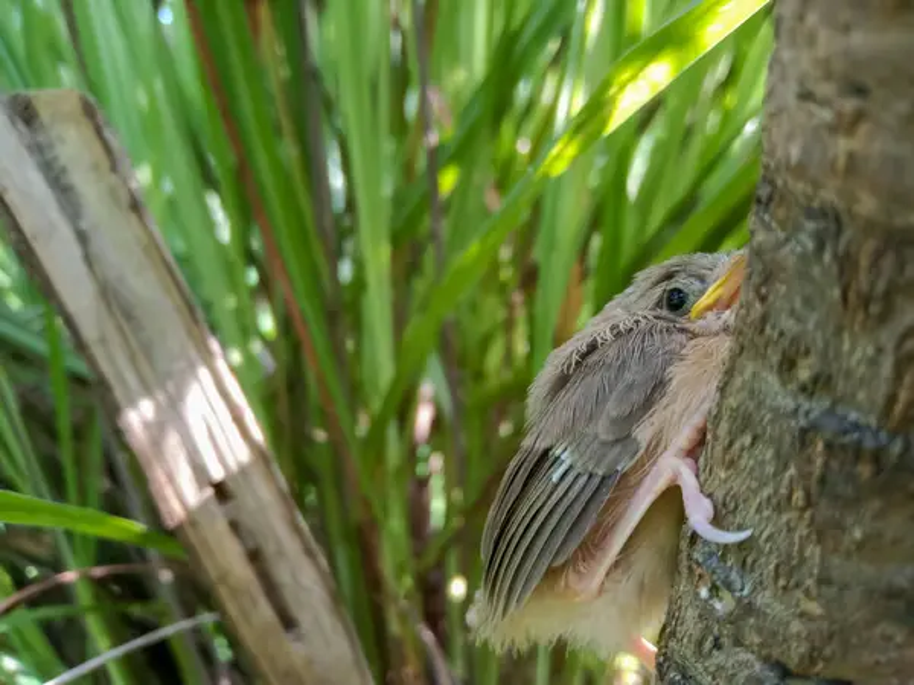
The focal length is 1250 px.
Operator: Give me the depth of the common tailorbird chick at (611, 468).
Robot: 14.1 centimeters
Operator: Please work out how wide the common tailorbird chick at (611, 468) is.
Robot: 2.9 centimeters
